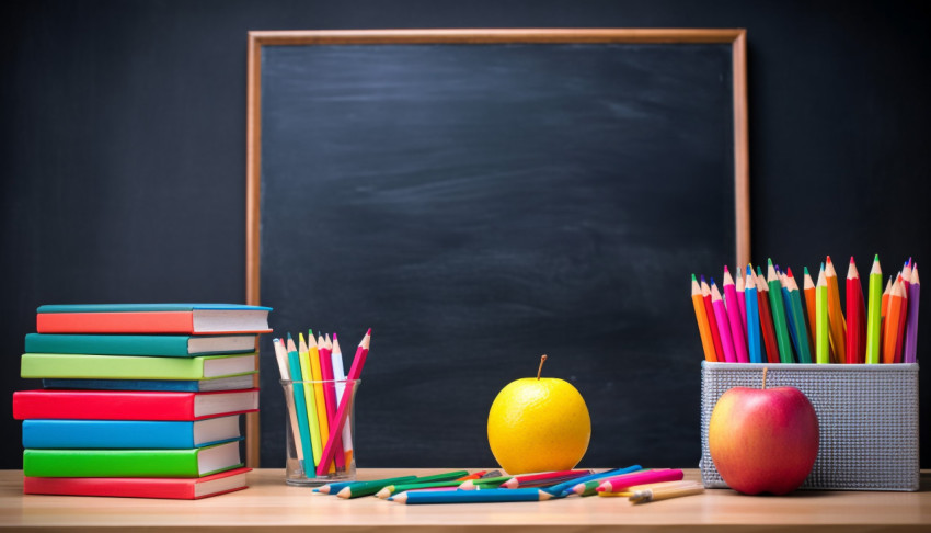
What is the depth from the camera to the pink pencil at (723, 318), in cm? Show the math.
Edge pixels: (713, 283), (732, 362)
Actual span across the line of sight ≈ 9.6 cm
Span in pixels = sqrt((732 - 713)^2 + (362 - 283)^2) = 81 px
Focal length ≈ 810 px
Depth = focal length * actual span / span in pixels = 810 * 9.6 / 81 = 96.0 cm
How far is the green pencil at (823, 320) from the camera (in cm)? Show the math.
Edge pixels: (820, 268), (823, 363)
Actual span across the line of sight ≈ 11.1 cm
Span in pixels = sqrt((823 - 820)^2 + (363 - 268)^2) = 95 px
Depth = focal length * actual span / span in pixels = 810 * 11.1 / 95 = 94.6 cm
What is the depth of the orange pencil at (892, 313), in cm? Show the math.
Edge pixels: (899, 274), (889, 363)
Actual span across the line of sight ≈ 10.3 cm
Span in pixels = sqrt((899 - 889)^2 + (363 - 274)^2) = 90 px
Depth = focal length * actual span / span in pixels = 810 * 10.3 / 90 = 92.7 cm
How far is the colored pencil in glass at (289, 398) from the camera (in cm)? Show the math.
Edge pixels: (278, 337), (303, 465)
Actual span across the line of sight ≈ 16.3 cm
Span in pixels = sqrt((303 - 278)^2 + (465 - 337)^2) = 130 px
Depth = focal length * actual span / span in pixels = 810 * 16.3 / 130 = 101.6 cm
